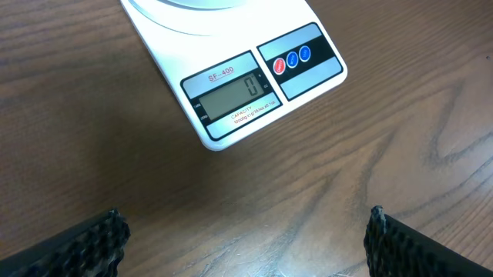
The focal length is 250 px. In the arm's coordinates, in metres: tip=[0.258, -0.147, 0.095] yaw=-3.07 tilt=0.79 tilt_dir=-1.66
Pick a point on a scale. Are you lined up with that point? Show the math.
Scale: pixel (245, 54)
Spot straight below the gripper: (224, 224)
Error right in the image ≈ 0.010 m
Error up in the image ≈ 0.137 m
Image right, in the arm's axes = (cos(yaw), sin(yaw)) = (cos(-3.07), sin(-3.07)) = (-0.997, -0.072)
Image up, in the arm's axes = (-sin(yaw), cos(yaw)) = (0.072, -0.997)
Move = error right * image right + error up * image up = 0.010 * (-0.997, -0.072) + 0.137 * (0.072, -0.997) = (0.000, -0.137) m
New position = tip + move = (0.258, -0.147) + (0.000, -0.137) = (0.258, -0.284) m
Length of the move = sqrt(0.000^2 + (-0.137)^2) = 0.137 m
Lined up (within 0.02 m)? 0.137 >= 0.02, so no
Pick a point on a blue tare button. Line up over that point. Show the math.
Blue tare button: pixel (305, 52)
Spot straight below the gripper: (224, 224)
Error right in the image ≈ 0.065 m
Error up in the image ≈ 0.148 m
Image right, in the arm's axes = (cos(yaw), sin(yaw)) = (cos(-3.07), sin(-3.07)) = (-0.997, -0.072)
Image up, in the arm's axes = (-sin(yaw), cos(yaw)) = (0.072, -0.997)
Move = error right * image right + error up * image up = 0.065 * (-0.997, -0.072) + 0.148 * (0.072, -0.997) = (-0.054, -0.152) m
New position = tip + move = (0.258, -0.147) + (-0.054, -0.152) = (0.204, -0.299) m
Length of the move = sqrt((-0.054)^2 + (-0.152)^2) = 0.161 m
Already lined up (within 0.02 m)? 0.161 >= 0.02, so no
